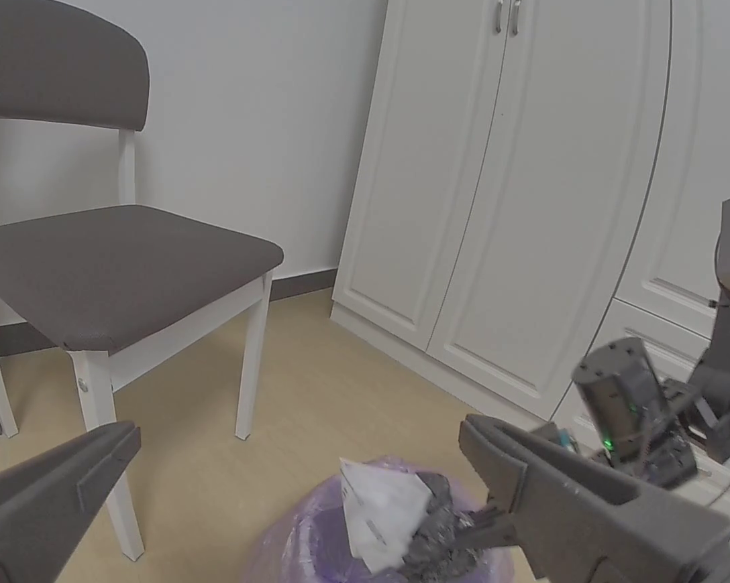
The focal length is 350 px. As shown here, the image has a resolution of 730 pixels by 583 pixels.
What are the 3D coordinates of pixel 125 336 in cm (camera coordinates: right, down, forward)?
(-19.9, 4.3, 25.0)

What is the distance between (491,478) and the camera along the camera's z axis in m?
0.080

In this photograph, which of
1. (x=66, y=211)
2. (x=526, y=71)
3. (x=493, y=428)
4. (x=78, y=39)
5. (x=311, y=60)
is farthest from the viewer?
(x=311, y=60)

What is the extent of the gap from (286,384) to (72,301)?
27.45 inches

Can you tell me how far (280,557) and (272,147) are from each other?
1050 mm

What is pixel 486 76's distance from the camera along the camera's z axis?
79.3cm

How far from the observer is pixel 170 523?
1.532 ft

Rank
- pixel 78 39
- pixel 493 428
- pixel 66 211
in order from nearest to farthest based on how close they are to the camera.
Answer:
pixel 493 428, pixel 78 39, pixel 66 211

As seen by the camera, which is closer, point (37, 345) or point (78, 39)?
point (78, 39)

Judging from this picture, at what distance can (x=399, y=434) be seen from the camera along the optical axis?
84.4 cm

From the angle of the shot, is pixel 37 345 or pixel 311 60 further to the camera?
pixel 311 60

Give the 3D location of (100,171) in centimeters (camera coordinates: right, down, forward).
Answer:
(-62.4, -28.3, 64.5)

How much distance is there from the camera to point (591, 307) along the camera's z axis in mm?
773

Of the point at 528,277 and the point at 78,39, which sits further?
the point at 528,277

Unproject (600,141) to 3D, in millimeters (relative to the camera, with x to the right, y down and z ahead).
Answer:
(544, -315, 683)

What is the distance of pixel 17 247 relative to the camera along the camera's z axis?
292mm

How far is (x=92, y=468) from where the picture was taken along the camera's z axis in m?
0.063

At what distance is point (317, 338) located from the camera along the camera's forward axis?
3.788ft

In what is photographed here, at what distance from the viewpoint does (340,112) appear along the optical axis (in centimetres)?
118.5

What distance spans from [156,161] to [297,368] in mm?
696

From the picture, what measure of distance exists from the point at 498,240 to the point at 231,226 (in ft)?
2.563

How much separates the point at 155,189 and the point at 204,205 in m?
0.165

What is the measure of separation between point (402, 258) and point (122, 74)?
34.15 inches
